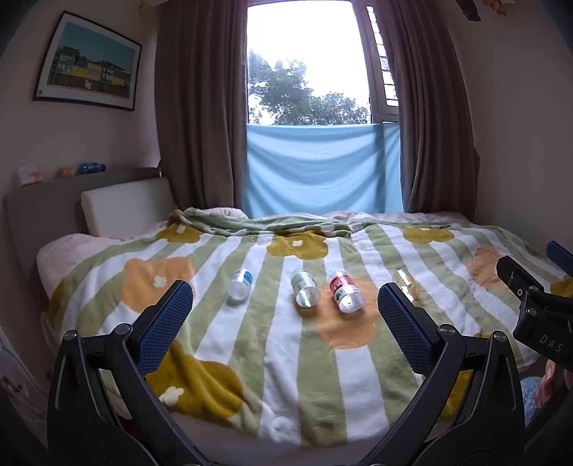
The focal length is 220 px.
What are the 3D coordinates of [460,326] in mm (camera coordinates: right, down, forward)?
(390, 236, 335)

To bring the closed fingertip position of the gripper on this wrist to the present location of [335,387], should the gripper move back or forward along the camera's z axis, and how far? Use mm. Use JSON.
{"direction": "forward", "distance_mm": 153}

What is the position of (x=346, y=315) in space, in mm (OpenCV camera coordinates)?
(142, 223, 475)

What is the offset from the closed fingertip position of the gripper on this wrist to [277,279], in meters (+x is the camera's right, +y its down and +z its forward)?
(-0.028, 0.146, 0.533)

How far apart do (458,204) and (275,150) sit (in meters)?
1.331

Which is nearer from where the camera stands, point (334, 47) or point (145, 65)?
point (145, 65)

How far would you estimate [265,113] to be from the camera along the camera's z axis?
4.483ft

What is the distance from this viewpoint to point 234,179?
132.0 cm

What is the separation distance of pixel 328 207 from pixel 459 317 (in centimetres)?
114.5

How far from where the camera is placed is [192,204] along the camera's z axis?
1348 millimetres

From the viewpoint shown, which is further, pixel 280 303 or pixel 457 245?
pixel 457 245

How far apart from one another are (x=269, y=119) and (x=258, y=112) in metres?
0.092

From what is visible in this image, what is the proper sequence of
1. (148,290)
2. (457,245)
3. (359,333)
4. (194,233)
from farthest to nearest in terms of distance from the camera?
(194,233), (457,245), (148,290), (359,333)

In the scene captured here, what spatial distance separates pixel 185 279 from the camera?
0.615 m

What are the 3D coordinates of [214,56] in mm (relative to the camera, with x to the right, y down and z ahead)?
(-440, -1008, 1035)

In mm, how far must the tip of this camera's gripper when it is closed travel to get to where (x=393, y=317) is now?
67

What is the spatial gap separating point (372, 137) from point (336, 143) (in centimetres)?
25.9

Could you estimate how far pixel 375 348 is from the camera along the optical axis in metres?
0.354

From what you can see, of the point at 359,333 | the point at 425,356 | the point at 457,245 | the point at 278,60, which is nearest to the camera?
the point at 425,356

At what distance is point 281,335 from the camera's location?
42.0cm

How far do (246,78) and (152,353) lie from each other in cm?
151.1

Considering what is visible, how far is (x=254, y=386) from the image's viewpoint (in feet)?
0.962

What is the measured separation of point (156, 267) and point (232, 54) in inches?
49.51

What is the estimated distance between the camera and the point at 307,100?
1328 mm

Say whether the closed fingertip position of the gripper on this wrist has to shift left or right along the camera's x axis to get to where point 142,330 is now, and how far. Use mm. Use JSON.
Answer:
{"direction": "left", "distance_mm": 56}

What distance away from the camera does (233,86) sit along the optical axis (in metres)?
1.126

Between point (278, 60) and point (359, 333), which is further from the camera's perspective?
point (278, 60)
